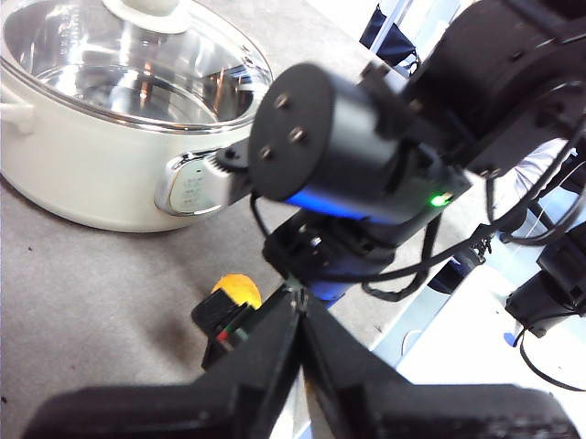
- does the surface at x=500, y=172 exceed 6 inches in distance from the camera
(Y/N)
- Y
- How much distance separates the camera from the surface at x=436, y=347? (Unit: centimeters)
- It's roughly 45.1 centimeters from the lens.
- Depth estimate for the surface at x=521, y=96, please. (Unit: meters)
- Estimated at 0.174 meters.
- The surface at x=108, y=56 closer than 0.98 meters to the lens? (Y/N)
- Y
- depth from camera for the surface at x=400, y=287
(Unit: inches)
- Maybe 19.2 inches.
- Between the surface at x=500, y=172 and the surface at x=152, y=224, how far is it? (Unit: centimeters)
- Somewhere around 28.1 centimeters.
